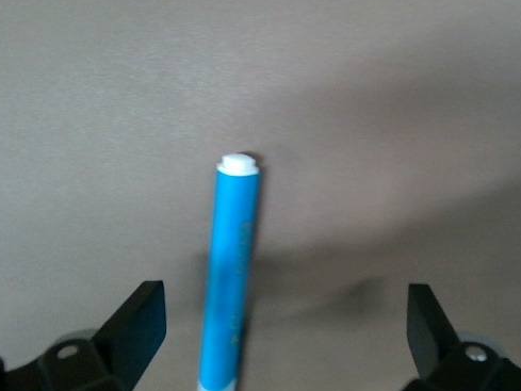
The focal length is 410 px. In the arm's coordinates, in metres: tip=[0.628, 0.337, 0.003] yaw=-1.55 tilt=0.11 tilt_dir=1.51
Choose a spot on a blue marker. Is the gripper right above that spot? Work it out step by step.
Blue marker: pixel (231, 275)
Spot straight below the gripper: (295, 281)
Error right in the picture ≈ -0.026 m
Error up in the picture ≈ 0.006 m
Picture right, in the arm's axes = (cos(yaw), sin(yaw)) = (cos(-1.55), sin(-1.55)) = (0.021, -1.000)
Picture up, in the arm's axes = (-sin(yaw), cos(yaw)) = (1.000, 0.021)
Move = error right * picture right + error up * picture up = -0.026 * (0.021, -1.000) + 0.006 * (1.000, 0.021) = (0.005, 0.026) m
New position = tip + move = (0.628, 0.337) + (0.005, 0.026) = (0.633, 0.363) m
Length of the move = sqrt(0.005^2 + 0.026^2) = 0.026 m
Lined up (within 0.02 m)? 0.026 >= 0.02, so no
